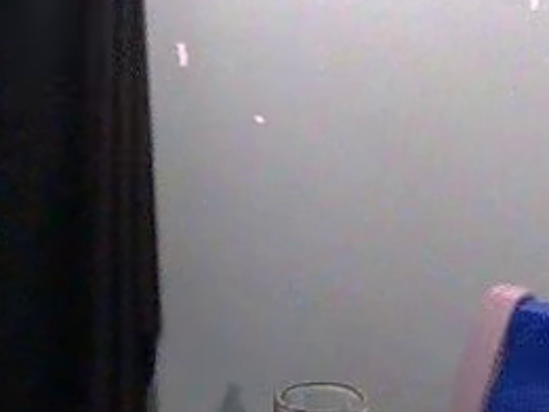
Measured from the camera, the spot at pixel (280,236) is 82.2 centimeters away.
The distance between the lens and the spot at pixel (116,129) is 106.7 centimeters.
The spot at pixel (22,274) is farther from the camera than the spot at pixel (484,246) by 46.3 centimeters.
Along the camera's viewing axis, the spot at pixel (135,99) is 107.6 centimeters out.
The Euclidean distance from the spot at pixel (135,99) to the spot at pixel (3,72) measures 16.4 centimeters.
